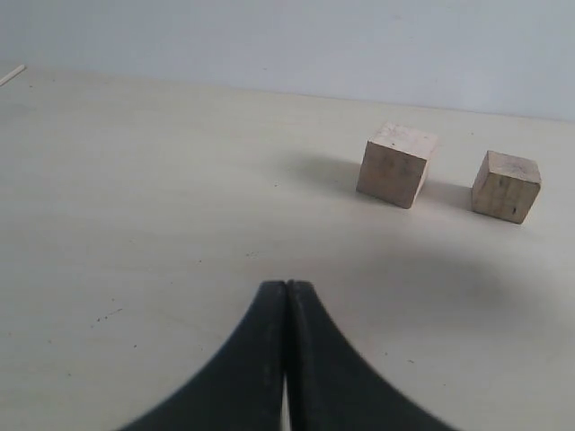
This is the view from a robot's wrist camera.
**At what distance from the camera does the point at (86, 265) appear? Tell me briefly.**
The camera is 13.9 in from the point at (86, 265).

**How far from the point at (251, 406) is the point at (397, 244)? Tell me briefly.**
Approximately 13.8 in.

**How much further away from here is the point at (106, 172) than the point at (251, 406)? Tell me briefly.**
Just about 15.6 in.

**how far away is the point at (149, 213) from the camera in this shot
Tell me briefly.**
Approximately 16.2 in.

